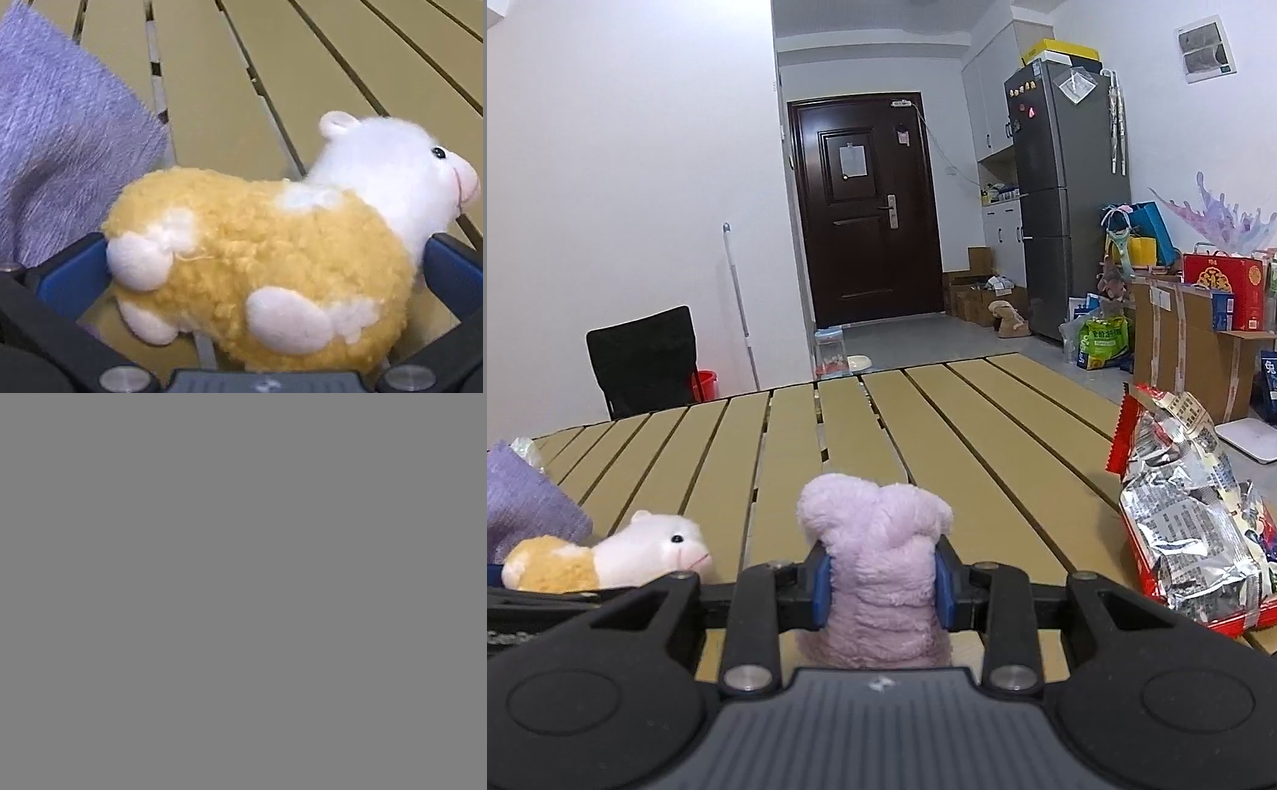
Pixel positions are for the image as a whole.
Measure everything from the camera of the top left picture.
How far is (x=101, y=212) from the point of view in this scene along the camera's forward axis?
18.1cm

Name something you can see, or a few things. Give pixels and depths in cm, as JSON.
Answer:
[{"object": "yellow-and-white plush animal", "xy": [273, 250], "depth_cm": 12.2}, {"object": "slatted table", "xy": [338, 48], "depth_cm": 31.3}, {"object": "purple cloth", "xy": [38, 139], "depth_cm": 14.1}]

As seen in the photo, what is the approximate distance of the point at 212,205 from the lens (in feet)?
0.45

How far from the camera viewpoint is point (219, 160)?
0.780 ft

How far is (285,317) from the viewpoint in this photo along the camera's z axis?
0.11m

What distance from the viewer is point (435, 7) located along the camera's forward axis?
362 millimetres

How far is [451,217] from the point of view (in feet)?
0.52

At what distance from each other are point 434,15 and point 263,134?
20.7 cm

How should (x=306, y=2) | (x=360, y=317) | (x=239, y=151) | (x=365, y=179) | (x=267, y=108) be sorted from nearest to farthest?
(x=360, y=317)
(x=365, y=179)
(x=239, y=151)
(x=267, y=108)
(x=306, y=2)

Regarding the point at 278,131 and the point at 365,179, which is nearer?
the point at 365,179

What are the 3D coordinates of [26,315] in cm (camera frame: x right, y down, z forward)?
(-3.8, 2.2, 8.0)

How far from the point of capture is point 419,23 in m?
0.34

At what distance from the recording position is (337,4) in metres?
0.37

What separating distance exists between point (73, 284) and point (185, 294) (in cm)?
3.1

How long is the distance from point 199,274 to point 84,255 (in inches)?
1.22

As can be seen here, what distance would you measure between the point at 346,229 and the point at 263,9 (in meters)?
0.29

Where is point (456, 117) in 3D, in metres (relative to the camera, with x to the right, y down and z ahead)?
(0.120, -0.042, 0.252)

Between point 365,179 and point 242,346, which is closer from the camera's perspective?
point 242,346
